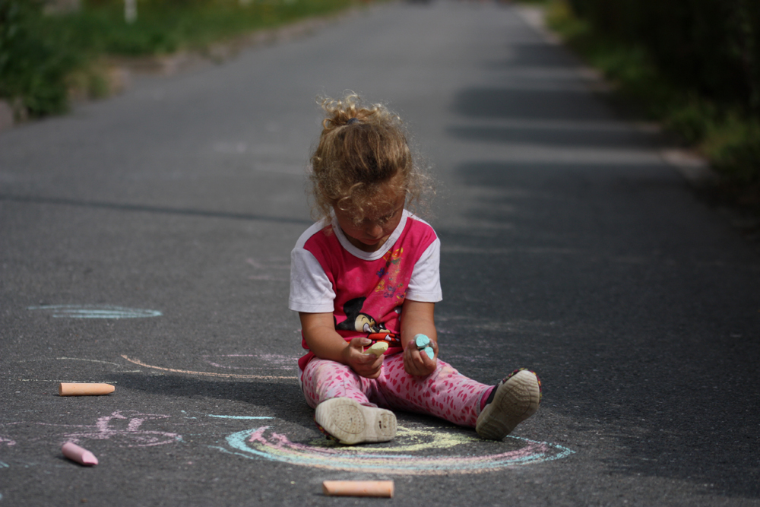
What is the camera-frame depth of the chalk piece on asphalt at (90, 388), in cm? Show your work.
Edge pixels: (59, 389), (115, 389)
True span parallel to the image plane ≈ 19.2 cm
Span in pixels = 115 - 59 = 56 px
Focal length ≈ 960 px
Distance from the camera = focal length × true span / span in pixels = 960 × 19.2 / 56 = 329.1 cm
